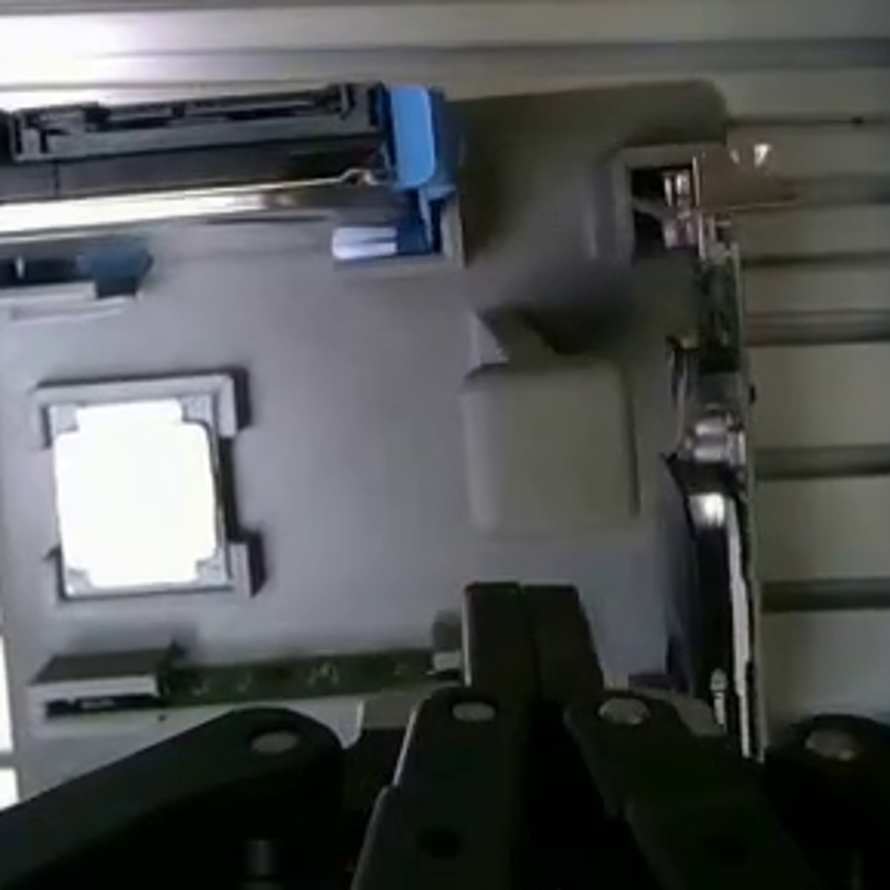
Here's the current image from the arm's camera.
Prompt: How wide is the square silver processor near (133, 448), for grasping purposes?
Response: Roughly 0.047 m.

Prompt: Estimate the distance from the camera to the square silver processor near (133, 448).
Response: Roughly 0.332 m.

